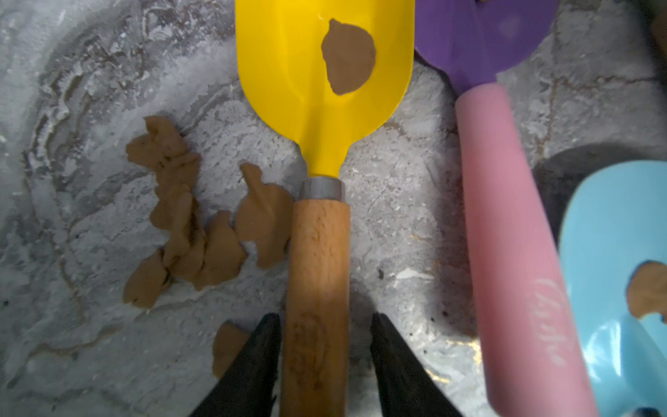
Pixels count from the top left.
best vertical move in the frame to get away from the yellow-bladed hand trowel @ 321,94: down
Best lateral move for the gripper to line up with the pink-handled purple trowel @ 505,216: right.
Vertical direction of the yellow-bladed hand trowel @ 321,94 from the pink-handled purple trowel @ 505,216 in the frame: up
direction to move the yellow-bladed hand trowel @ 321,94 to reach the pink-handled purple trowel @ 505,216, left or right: right
